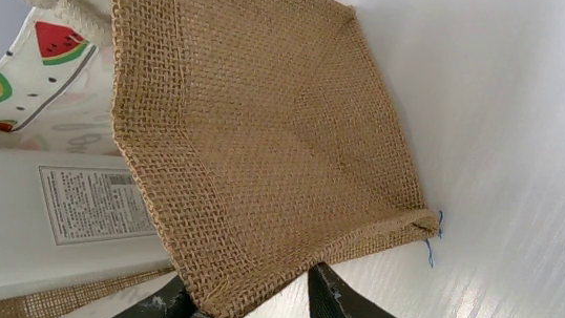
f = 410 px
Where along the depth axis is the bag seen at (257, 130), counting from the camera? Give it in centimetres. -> Seen from the camera, the bag seen at (257, 130) lies at a depth of 15.6 cm.
